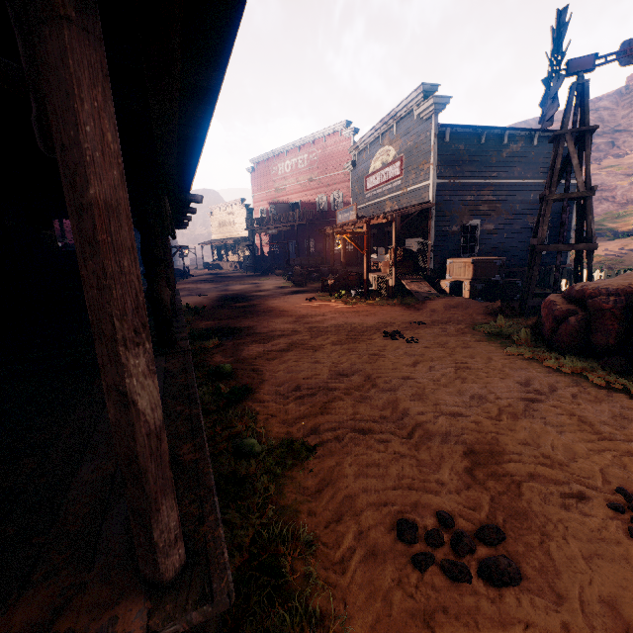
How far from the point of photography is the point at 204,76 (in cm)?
216

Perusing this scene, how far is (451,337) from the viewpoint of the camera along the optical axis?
837 centimetres

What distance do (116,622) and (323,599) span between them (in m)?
1.50

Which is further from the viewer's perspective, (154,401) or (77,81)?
(154,401)

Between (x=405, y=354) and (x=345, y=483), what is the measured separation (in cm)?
434

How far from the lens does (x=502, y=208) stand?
48.3 ft

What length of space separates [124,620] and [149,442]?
77cm

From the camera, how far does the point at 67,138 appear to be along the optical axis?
42.6 inches

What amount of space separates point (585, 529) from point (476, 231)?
14.2 meters

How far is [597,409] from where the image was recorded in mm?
4609

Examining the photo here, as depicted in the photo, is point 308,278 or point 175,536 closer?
point 175,536

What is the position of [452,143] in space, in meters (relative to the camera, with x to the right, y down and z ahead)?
(5.80, -7.36, 13.50)

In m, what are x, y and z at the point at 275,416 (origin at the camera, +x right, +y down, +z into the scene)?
(-0.63, 1.54, 4.84)

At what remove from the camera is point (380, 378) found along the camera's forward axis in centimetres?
605

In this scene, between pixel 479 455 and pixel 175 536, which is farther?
pixel 479 455

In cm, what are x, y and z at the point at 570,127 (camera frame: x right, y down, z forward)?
(4787, -3574, 5972)

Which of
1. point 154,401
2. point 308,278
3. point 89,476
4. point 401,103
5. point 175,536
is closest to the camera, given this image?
point 154,401

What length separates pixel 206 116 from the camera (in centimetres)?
277

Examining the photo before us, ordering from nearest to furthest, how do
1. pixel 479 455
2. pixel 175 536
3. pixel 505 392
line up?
pixel 175 536 → pixel 479 455 → pixel 505 392

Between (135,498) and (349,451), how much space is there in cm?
296

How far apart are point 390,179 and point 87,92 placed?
59.3ft

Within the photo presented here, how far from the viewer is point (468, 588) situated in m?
2.32

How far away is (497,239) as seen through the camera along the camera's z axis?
49.2 feet
